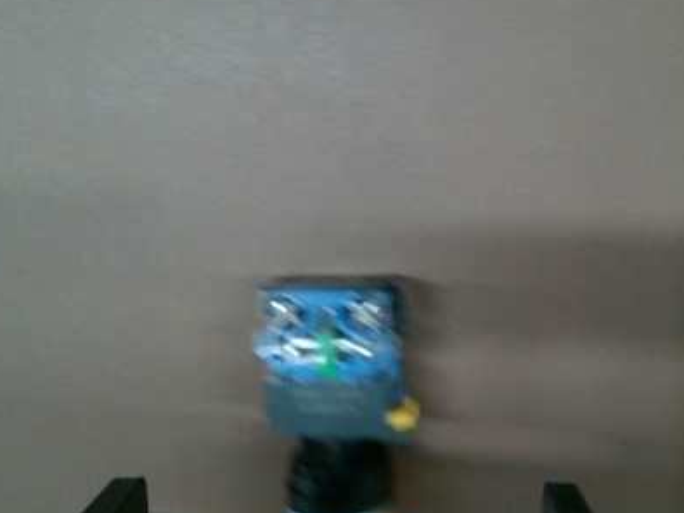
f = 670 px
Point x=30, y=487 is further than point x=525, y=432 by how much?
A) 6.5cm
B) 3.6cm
B
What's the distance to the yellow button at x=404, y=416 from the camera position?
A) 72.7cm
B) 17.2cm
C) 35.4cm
B
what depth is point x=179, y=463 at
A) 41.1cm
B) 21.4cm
B
